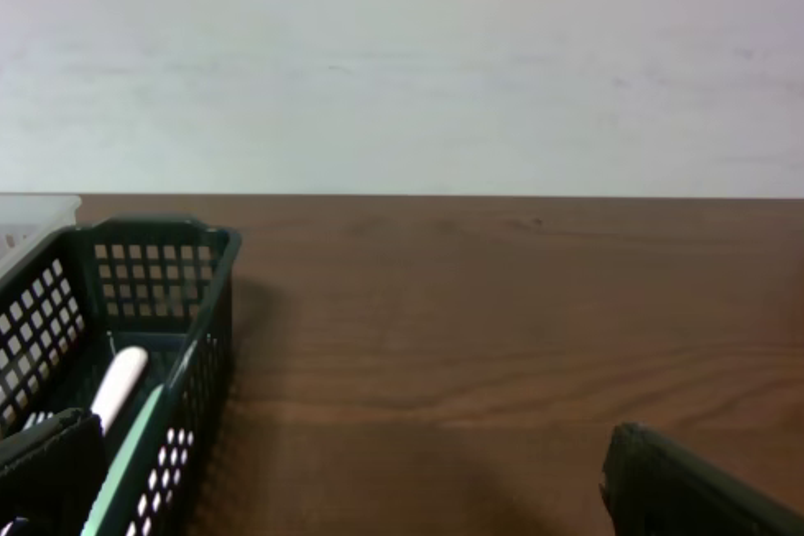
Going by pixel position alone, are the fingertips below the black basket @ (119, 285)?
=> yes
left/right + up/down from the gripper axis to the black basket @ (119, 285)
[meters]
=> 0.165 meters left; 0.098 meters down
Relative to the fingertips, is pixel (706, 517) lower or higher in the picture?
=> lower
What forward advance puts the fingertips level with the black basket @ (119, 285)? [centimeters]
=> 26.2 centimeters
